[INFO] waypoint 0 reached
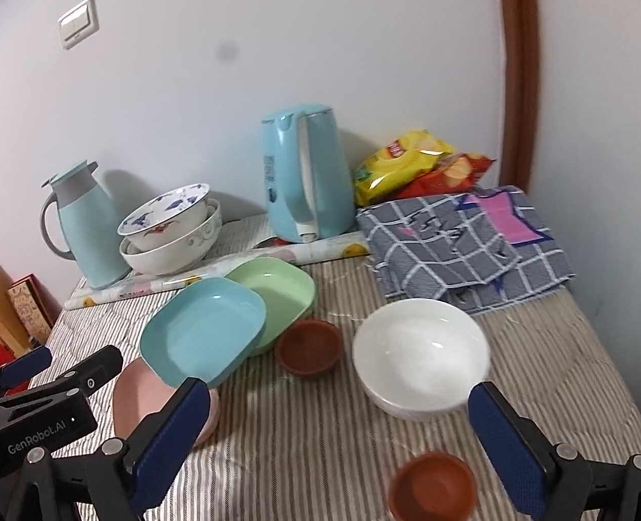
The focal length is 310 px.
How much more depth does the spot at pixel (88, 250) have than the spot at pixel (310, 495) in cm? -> 26
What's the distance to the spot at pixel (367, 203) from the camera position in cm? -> 52
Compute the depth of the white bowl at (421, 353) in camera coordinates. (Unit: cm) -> 30
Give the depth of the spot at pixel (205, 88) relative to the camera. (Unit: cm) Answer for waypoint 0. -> 48
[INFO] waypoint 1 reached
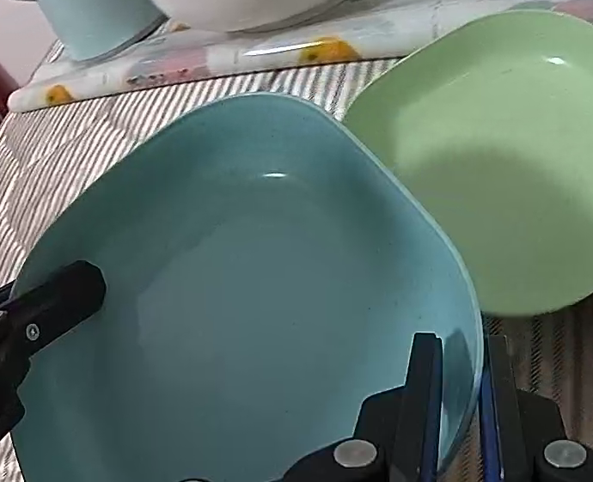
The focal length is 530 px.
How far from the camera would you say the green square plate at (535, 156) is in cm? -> 22
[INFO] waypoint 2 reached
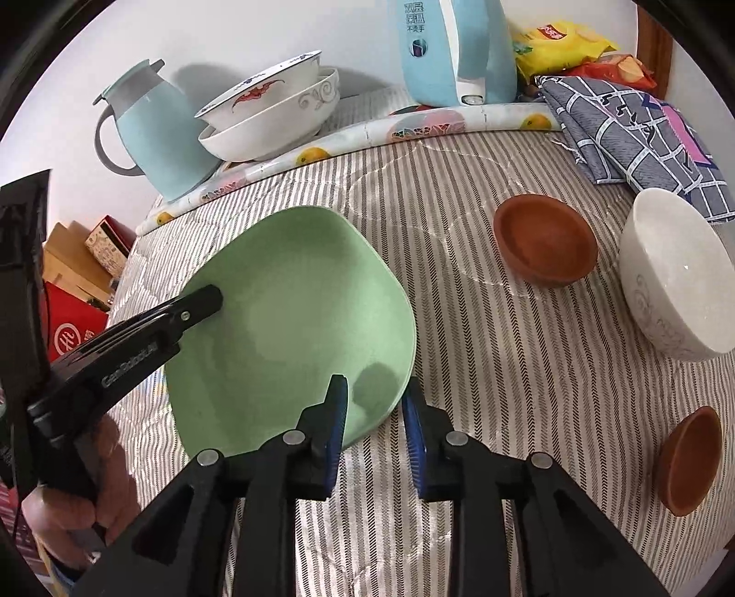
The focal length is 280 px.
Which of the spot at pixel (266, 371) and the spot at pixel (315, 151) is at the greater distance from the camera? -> spot at pixel (315, 151)
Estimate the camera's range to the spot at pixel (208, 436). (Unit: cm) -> 14
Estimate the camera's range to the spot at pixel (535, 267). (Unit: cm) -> 17
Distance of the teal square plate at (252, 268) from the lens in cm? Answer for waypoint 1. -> 17
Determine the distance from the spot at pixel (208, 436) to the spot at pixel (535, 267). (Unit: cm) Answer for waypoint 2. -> 24
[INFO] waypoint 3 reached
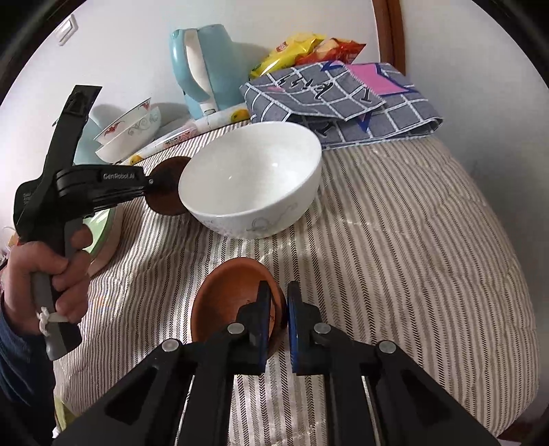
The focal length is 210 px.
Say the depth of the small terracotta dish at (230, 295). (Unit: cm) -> 13
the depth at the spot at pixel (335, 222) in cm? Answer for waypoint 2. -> 16
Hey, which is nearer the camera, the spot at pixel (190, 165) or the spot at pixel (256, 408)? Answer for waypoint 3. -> spot at pixel (256, 408)
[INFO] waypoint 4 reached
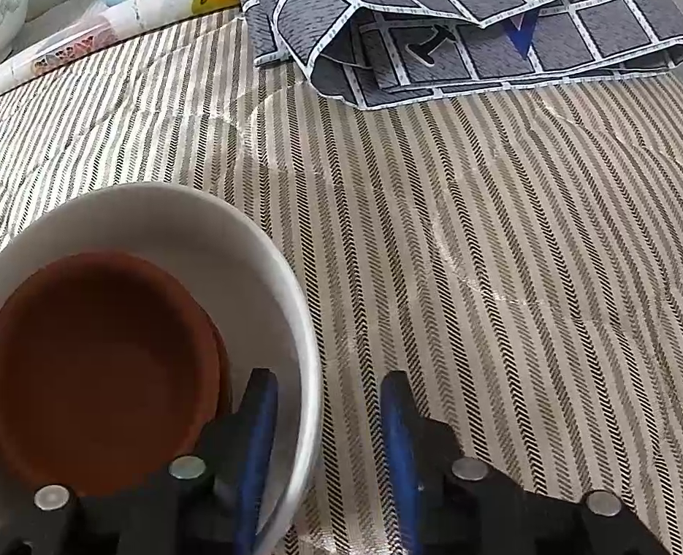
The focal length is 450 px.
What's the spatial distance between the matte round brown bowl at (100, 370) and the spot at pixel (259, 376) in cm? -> 5
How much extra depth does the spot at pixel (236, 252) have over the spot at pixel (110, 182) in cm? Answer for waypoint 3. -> 6
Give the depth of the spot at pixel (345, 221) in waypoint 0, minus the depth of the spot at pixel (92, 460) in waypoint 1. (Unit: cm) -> 33
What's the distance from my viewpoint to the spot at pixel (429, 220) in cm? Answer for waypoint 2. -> 21
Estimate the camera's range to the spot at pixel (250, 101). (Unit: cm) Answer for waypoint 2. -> 21
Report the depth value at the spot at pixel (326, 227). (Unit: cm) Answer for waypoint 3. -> 18
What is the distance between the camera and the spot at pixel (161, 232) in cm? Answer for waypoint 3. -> 23
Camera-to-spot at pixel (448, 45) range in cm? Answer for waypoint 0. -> 45
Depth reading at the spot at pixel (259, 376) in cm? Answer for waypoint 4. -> 11
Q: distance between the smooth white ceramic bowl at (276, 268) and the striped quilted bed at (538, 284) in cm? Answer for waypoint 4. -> 11
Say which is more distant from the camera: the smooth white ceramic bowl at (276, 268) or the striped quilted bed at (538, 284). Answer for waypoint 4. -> striped quilted bed
